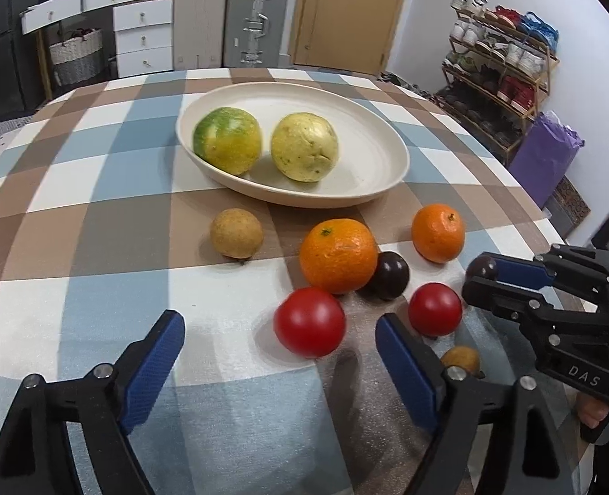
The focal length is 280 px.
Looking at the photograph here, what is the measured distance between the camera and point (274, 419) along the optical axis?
0.122m

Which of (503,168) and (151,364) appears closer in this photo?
(151,364)

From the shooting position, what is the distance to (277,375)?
0.138m

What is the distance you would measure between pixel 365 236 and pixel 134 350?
0.134 m

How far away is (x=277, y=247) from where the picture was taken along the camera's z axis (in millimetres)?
192

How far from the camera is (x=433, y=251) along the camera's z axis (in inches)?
7.84

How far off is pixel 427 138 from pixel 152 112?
0.393 metres

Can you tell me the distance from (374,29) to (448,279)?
2.837 metres

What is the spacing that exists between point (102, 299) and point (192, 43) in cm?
182.7

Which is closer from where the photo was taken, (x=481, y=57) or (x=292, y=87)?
(x=292, y=87)

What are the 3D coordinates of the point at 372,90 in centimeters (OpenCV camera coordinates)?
(13.9, -30.4, 47.3)

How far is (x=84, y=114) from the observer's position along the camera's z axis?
0.269 metres

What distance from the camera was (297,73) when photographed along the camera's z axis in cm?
45.4

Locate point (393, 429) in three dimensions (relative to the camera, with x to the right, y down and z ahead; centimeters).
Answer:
(5.2, 10.1, 12.7)

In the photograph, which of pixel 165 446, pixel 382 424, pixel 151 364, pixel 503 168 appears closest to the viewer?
pixel 151 364

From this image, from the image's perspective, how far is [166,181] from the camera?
0.213 metres

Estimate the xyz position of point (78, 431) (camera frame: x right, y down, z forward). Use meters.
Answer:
(-0.116, 0.101, 0.086)

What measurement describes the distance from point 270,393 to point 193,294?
0.240ft

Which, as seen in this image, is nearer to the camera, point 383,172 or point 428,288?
point 428,288

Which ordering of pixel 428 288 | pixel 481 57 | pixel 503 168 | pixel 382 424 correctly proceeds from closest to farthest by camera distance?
pixel 382 424 → pixel 428 288 → pixel 503 168 → pixel 481 57

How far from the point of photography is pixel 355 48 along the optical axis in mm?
2164

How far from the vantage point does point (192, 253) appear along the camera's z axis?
0.175 meters

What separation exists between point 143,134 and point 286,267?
8.82 inches
